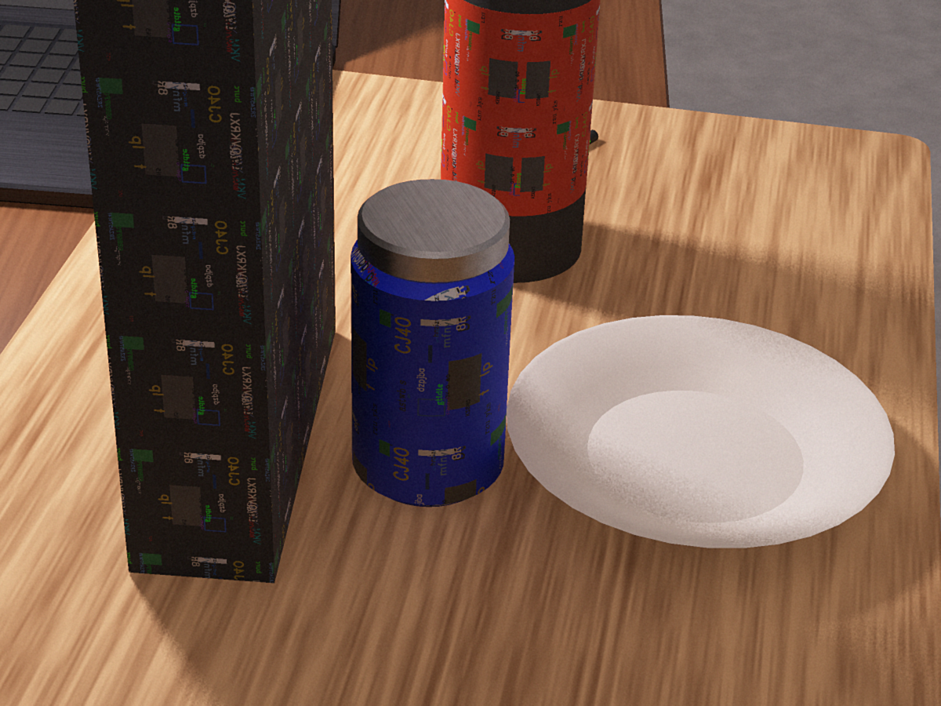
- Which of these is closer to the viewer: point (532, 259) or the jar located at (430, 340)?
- the jar located at (430, 340)
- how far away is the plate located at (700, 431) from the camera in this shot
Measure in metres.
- approx. 0.859 metres
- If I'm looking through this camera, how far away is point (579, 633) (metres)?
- approx. 0.752 metres
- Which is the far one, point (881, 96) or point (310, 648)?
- point (881, 96)
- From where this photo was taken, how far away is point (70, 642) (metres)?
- approx. 0.738 metres
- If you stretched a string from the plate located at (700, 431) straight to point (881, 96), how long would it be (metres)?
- approx. 2.495 metres
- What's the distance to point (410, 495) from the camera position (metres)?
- approx. 0.804 metres
